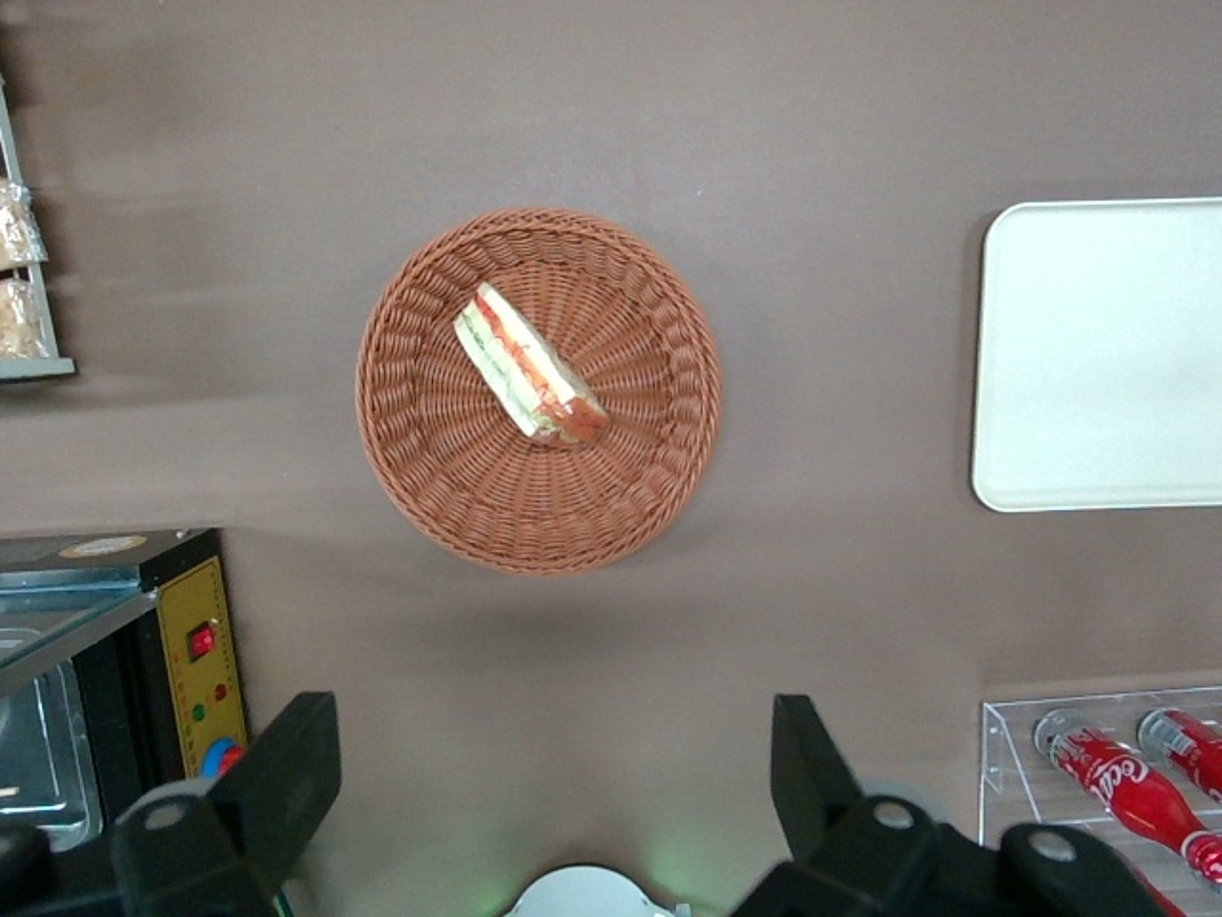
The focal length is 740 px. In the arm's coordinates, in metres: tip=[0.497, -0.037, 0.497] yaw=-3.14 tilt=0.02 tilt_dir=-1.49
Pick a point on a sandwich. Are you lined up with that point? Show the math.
Sandwich: at (531, 367)
Spot straight below the gripper: (600, 450)
Offset right in the image: about -0.047 m
Offset up in the image: about 0.072 m
Image right, in the arm's axes = (cos(yaw), sin(yaw)) = (cos(-3.14), sin(-3.14)) = (-1.000, -0.002)
Image up, in the arm's axes = (-sin(yaw), cos(yaw)) = (0.002, -1.000)
Move = offset right * image right + offset up * image up = -0.047 * (-1.000, -0.002) + 0.072 * (0.002, -1.000) = (0.047, -0.072) m
Goal = tip + move = (0.497, -0.037) + (0.047, -0.072) = (0.544, -0.109) m
Length of the move = sqrt(0.047^2 + (-0.072)^2) = 0.086 m
Lined up (within 0.02 m)? 0.086 >= 0.02, so no
